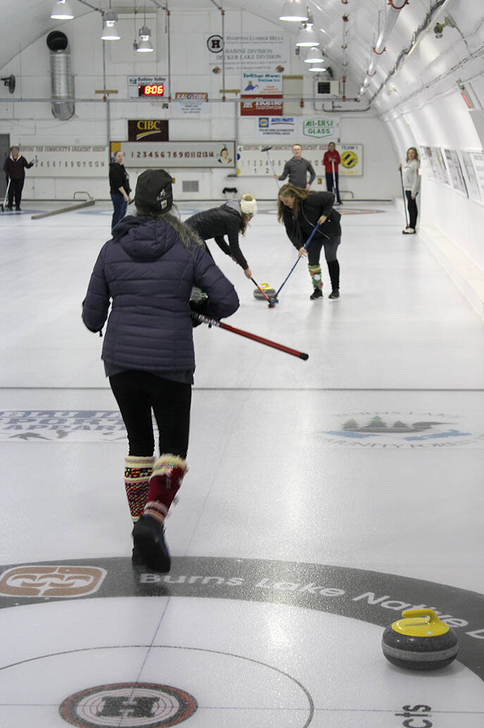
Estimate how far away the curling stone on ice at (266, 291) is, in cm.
1058.6
